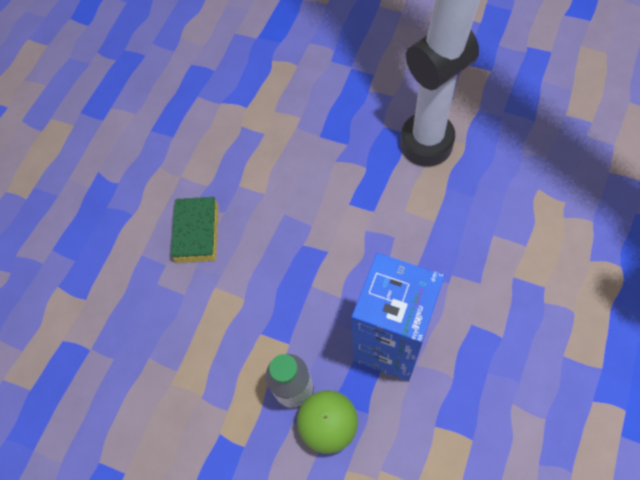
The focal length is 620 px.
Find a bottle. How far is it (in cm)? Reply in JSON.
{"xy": [289, 380], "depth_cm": 67.4}
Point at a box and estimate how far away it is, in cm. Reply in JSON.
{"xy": [394, 315], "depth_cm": 62.3}
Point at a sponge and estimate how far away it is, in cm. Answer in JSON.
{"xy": [195, 230], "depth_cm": 86.3}
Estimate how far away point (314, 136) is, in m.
0.947
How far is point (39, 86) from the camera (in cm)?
102.0
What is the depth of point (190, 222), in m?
0.869
